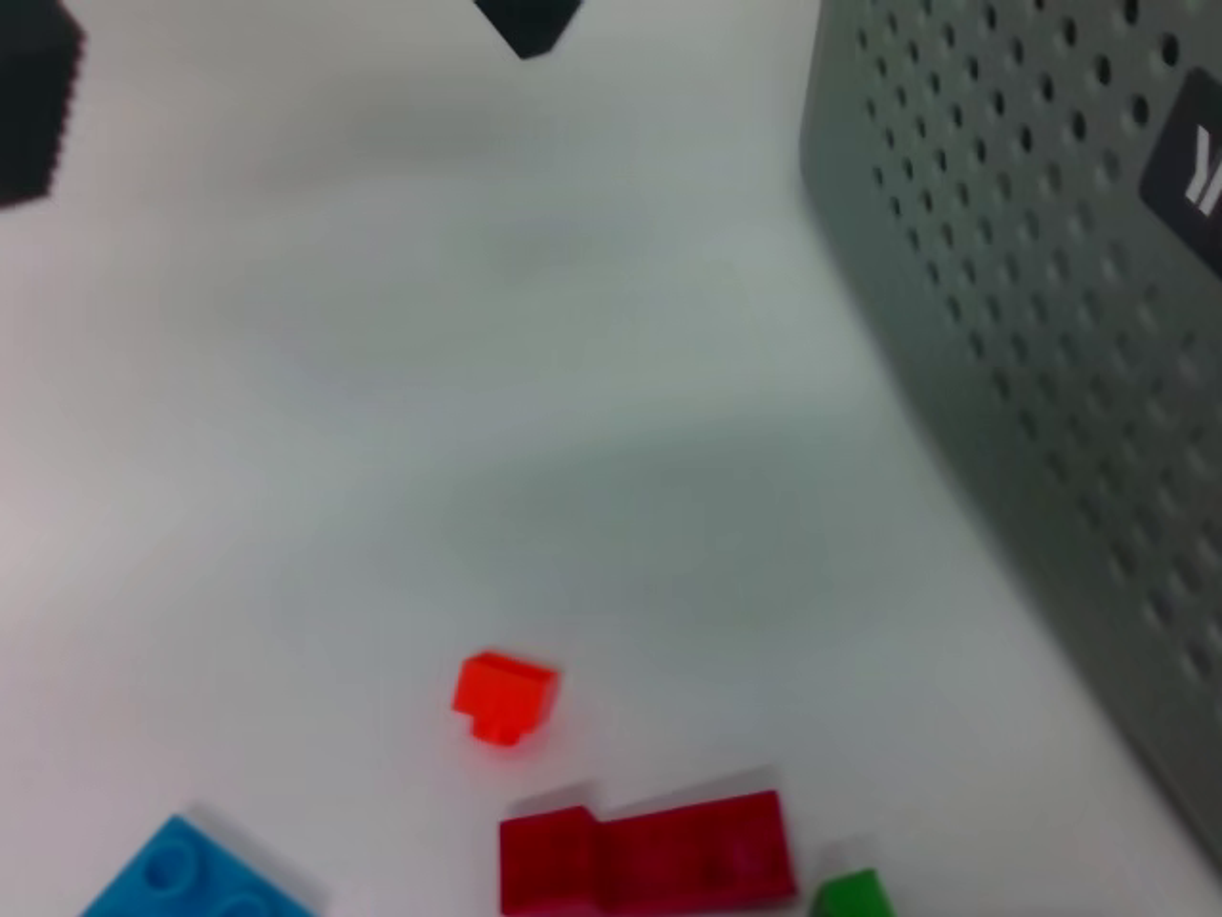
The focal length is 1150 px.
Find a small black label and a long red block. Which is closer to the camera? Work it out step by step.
Small black label: at (1180, 182), depth ~ 16.7 cm
Long red block: at (711, 854), depth ~ 19.5 cm
Comparison: 16.7 < 19.5
Closer to the camera: small black label
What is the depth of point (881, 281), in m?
0.261
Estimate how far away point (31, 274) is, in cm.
28.1
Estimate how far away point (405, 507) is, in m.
0.245
